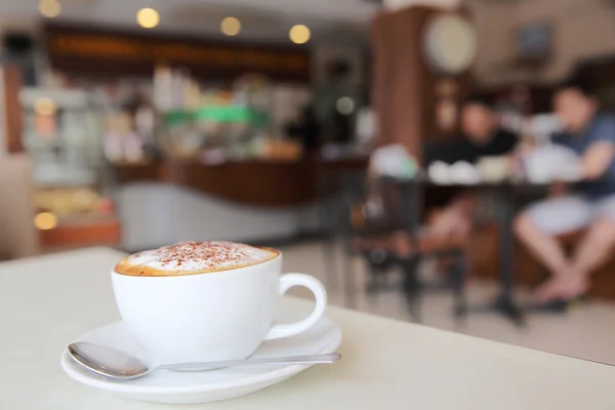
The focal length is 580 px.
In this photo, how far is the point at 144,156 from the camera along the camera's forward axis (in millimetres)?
5926

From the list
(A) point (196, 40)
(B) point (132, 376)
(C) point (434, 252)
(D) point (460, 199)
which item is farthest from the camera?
(A) point (196, 40)

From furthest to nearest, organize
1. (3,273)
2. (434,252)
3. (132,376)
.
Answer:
(434,252)
(3,273)
(132,376)

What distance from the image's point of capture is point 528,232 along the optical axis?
3.80m

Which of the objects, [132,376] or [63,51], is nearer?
[132,376]

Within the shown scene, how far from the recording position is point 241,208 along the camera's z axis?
20.4 feet

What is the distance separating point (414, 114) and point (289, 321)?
15.3ft

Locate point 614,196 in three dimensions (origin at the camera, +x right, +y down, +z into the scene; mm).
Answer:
(1835, -52, 3475)

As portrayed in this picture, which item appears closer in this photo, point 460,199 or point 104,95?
point 460,199

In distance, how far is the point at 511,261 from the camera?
12.2 feet

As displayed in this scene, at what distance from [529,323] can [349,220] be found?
1242 millimetres

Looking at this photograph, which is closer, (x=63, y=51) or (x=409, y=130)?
(x=409, y=130)

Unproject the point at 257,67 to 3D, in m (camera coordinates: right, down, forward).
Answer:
(-0.73, -2.01, 8.48)

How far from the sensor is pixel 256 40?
8.46 m

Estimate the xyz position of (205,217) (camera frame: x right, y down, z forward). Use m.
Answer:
(-1.05, 0.13, 5.96)

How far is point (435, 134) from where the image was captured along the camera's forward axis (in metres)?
5.21

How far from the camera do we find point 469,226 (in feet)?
14.3

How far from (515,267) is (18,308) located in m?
4.04

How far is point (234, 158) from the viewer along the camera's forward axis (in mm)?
5941

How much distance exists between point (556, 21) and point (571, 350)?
5.68m

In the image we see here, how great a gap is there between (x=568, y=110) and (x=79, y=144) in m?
3.88

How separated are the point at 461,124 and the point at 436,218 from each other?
4.04 ft

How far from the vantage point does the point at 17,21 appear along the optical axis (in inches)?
273
